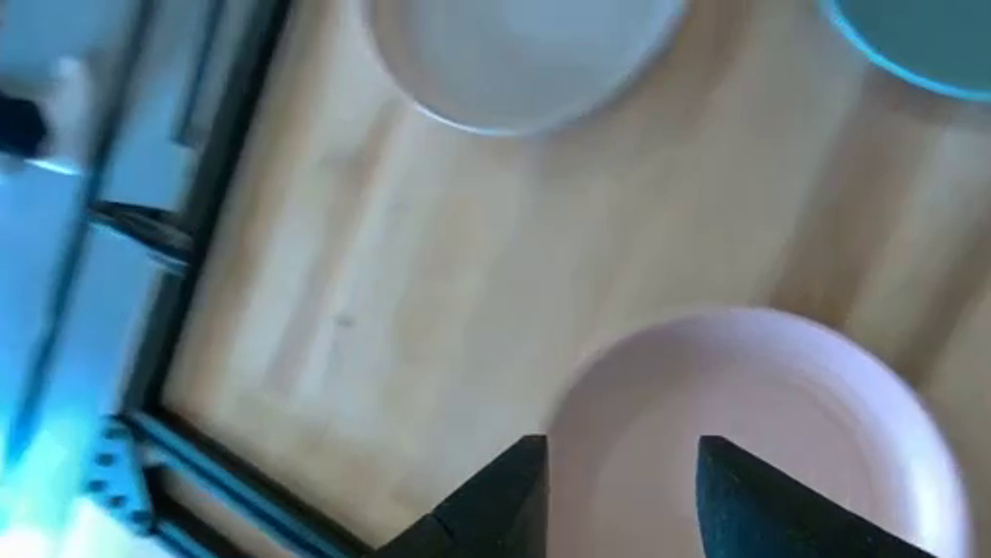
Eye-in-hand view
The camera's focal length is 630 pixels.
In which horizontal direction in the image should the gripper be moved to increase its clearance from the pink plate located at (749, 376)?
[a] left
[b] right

[a] left

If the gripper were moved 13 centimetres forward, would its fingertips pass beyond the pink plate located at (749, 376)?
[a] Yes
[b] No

[b] No

